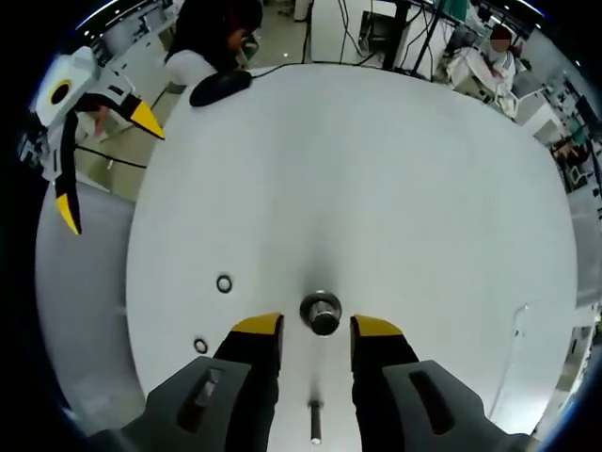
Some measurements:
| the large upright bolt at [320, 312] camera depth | 11 cm |
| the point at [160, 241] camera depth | 20 cm |
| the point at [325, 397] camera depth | 15 cm |
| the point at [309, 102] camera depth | 24 cm |
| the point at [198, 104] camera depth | 24 cm |
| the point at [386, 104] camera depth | 24 cm |
